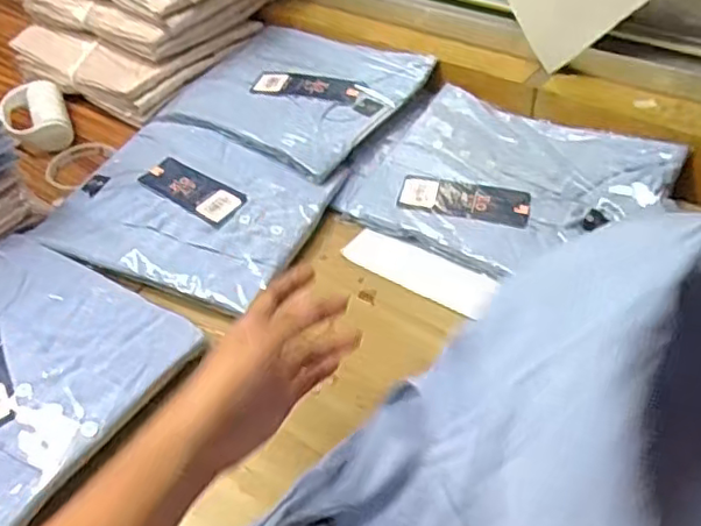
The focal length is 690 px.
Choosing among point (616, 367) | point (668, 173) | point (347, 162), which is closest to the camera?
point (616, 367)

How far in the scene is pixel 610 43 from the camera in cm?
66.7

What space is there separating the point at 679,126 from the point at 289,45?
1.495ft

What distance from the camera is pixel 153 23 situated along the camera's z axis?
0.760 metres

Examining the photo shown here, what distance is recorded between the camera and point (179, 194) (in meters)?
0.677

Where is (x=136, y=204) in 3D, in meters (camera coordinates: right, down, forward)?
(-0.209, -0.058, 0.673)

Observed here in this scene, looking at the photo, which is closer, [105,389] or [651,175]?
[105,389]

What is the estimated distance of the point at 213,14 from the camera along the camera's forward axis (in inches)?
32.17

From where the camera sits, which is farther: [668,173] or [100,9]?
[100,9]

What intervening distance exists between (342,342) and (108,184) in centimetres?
37.2

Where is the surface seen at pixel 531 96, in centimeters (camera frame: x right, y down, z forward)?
(19.0, -17.5, 72.1)

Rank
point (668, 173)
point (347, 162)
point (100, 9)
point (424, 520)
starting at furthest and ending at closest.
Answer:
point (100, 9), point (347, 162), point (668, 173), point (424, 520)

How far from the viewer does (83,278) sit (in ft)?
1.981

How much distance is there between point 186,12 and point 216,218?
10.93 inches

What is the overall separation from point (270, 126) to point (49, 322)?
299 mm

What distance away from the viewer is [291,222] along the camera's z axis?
0.642m

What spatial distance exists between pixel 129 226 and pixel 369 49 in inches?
13.86

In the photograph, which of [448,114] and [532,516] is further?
[448,114]

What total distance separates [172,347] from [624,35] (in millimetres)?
503

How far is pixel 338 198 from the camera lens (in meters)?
0.684

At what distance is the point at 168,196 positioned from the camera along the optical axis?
26.67 inches

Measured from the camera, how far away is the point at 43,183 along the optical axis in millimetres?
759

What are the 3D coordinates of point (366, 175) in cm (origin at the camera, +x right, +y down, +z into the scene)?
(1.6, -8.9, 70.0)
